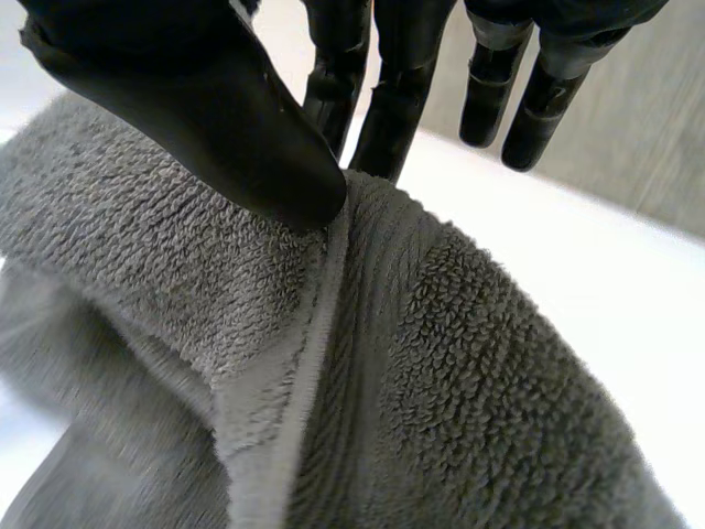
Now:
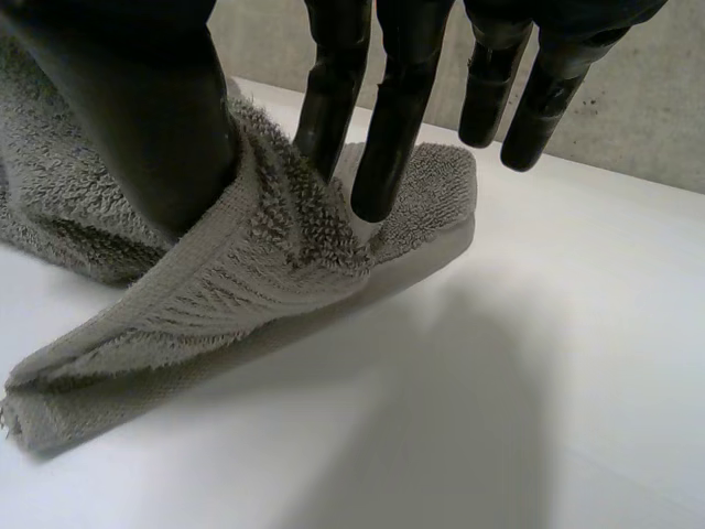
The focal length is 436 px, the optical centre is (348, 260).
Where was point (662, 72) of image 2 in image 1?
out of view
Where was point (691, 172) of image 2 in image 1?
out of view
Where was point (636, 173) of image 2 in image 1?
out of view
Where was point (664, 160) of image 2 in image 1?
out of view
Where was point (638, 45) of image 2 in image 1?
out of view
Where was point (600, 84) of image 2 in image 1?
out of view
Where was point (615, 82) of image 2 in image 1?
out of view
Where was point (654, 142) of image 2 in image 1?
out of view
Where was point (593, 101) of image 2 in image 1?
out of view
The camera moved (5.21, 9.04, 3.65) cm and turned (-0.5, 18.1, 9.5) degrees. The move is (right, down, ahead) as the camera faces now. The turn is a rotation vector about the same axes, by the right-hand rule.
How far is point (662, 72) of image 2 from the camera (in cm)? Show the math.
Same point in image 1: out of view, so can't triangulate
Estimated depth ≈ 51.1 cm
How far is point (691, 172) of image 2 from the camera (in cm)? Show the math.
Same point in image 1: out of view, so can't triangulate
Estimated depth ≈ 52.7 cm
